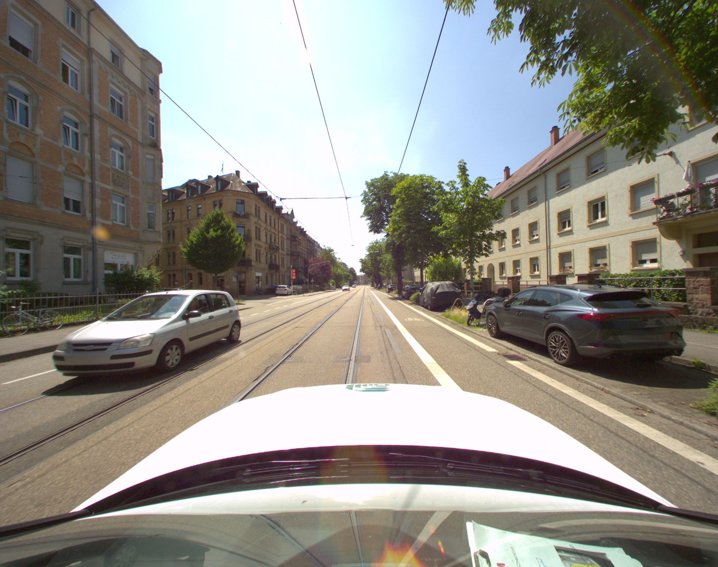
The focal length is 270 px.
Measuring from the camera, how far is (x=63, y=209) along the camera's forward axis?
1553 cm

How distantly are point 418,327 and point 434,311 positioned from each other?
241 inches

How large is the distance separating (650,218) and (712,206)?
10.1 feet

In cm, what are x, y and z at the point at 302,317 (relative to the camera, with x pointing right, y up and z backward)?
(-296, -170, -1293)

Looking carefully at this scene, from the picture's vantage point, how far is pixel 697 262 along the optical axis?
12.0 metres

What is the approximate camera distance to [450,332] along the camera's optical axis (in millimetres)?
8741

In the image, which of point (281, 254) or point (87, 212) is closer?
point (87, 212)

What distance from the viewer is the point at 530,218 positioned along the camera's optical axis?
77.8 ft

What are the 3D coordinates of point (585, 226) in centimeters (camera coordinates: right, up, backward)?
(1465, 366, -1780)

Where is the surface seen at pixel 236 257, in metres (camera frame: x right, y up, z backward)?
(-12.60, 2.35, -26.45)

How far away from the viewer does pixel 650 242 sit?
13902mm

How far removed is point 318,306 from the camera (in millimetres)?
19902

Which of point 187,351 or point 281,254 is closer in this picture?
point 187,351

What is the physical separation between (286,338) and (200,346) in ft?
7.59

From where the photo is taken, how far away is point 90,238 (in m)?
17.1

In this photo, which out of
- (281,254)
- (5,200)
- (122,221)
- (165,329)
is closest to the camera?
(165,329)

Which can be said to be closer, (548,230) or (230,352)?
(230,352)

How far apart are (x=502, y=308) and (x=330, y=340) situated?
15.6ft

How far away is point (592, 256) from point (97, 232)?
31.9 meters

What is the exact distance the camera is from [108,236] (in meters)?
18.1

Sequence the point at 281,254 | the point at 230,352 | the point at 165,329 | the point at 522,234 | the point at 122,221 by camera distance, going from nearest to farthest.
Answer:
the point at 165,329
the point at 230,352
the point at 122,221
the point at 522,234
the point at 281,254

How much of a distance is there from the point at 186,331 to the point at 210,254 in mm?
22394

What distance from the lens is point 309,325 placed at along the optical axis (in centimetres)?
1017
